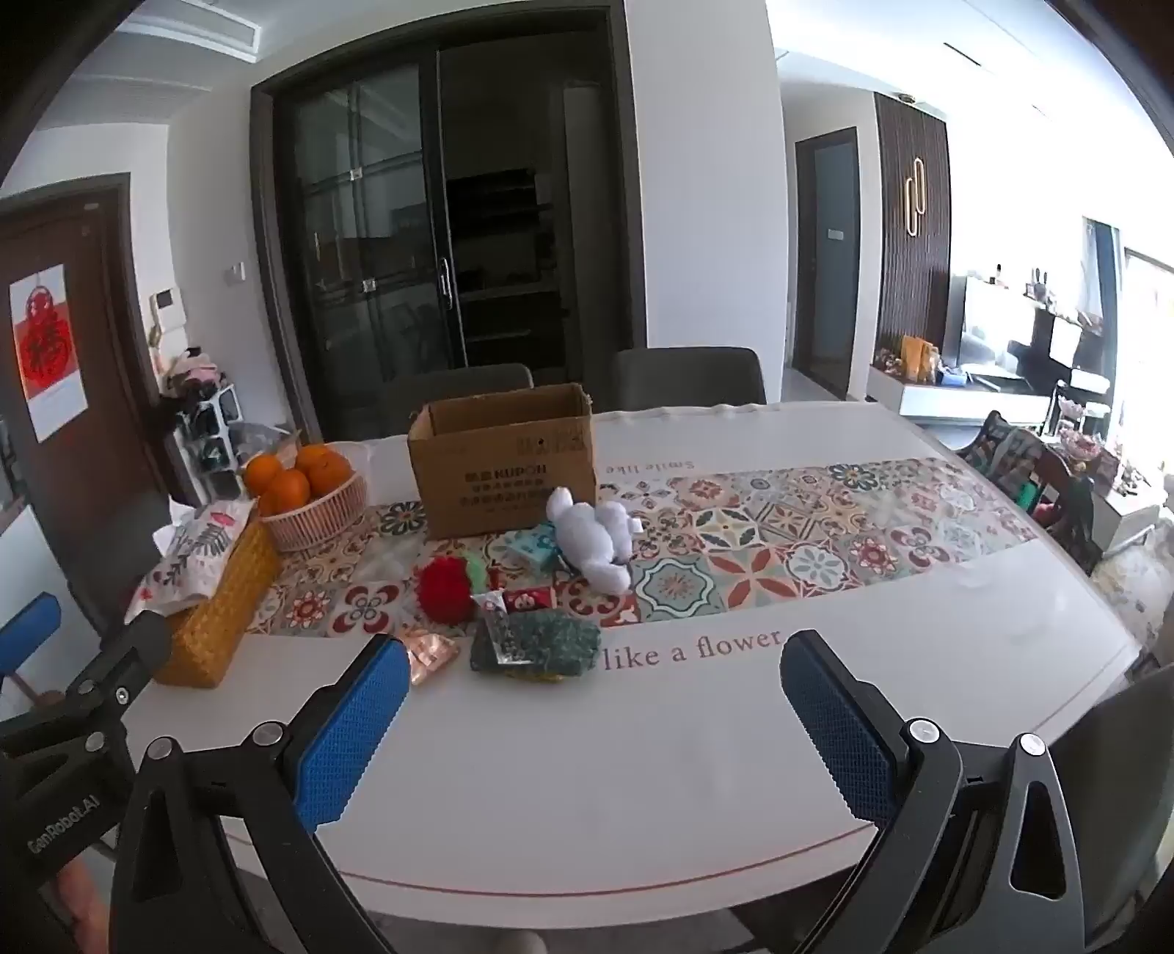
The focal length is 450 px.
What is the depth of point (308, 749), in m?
0.062
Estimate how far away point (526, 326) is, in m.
3.390
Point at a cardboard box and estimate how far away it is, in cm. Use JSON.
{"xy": [491, 459], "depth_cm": 54.1}
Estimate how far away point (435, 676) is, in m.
0.407
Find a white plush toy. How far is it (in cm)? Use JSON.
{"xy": [593, 538], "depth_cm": 49.8}
